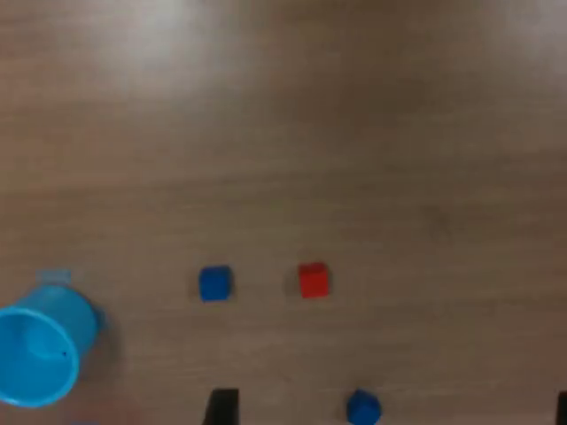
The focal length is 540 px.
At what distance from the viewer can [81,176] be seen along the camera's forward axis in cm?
51.2

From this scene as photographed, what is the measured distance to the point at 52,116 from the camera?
1.632 ft

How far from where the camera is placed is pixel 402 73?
0.482 metres

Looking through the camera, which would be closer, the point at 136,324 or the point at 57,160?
the point at 57,160

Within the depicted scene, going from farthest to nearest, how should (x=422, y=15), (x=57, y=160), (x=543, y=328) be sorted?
1. (x=543, y=328)
2. (x=57, y=160)
3. (x=422, y=15)

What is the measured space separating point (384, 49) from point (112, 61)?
241mm

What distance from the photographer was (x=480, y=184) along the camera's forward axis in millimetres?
507

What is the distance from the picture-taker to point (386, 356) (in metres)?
0.557

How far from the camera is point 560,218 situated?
514mm

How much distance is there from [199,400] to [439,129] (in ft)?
1.203

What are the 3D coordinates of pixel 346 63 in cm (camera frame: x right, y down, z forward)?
(5.7, -13.4, 48.0)

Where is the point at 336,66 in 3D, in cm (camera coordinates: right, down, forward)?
(4.7, -13.1, 48.1)

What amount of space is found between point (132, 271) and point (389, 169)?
0.881 feet

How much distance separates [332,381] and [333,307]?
0.273ft

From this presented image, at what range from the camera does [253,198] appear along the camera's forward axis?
51.4 cm

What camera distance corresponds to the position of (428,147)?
0.498 meters

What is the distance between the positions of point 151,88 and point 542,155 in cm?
36.0

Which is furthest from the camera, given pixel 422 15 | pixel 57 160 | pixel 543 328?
pixel 543 328

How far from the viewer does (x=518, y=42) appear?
47.2 cm

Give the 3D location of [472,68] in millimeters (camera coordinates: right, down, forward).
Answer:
(166, -128, 478)

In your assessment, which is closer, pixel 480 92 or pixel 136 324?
pixel 480 92

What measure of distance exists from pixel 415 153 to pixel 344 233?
0.329 ft
